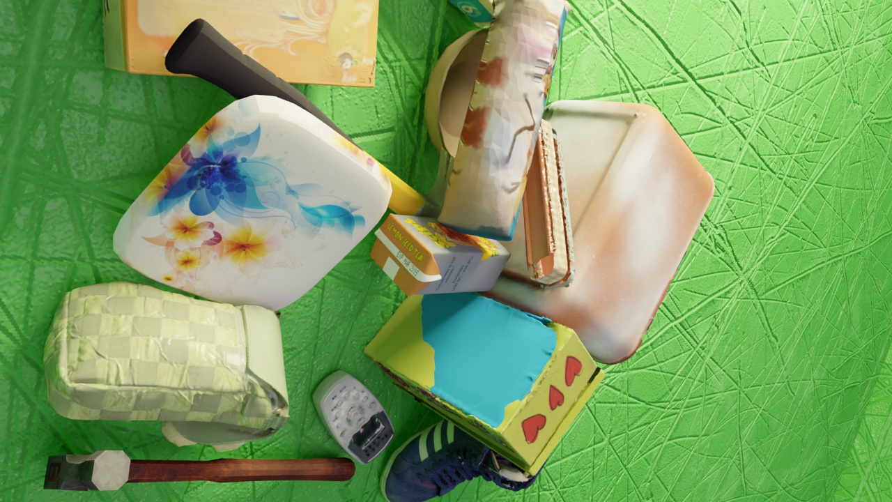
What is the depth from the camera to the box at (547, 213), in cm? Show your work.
Opposite edges: (542, 120), (555, 286)
True span parallel to the image plane ~ 16.6 cm
Span in the image = sqrt((555 - 542)**2 + (286 - 120)**2) = 167 px
Focal length ~ 640 px
Distance = focal length * true span / span in the image = 640 * 16.6 / 167 = 63.6 cm
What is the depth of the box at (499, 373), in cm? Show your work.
Opposite edges: (402, 302), (575, 418)
True span parallel to the image plane ~ 20.9 cm
Span in the image = sqrt((575 - 402)**2 + (418 - 302)**2) = 208 px
Distance = focal length * true span / span in the image = 640 * 20.9 / 208 = 64.3 cm
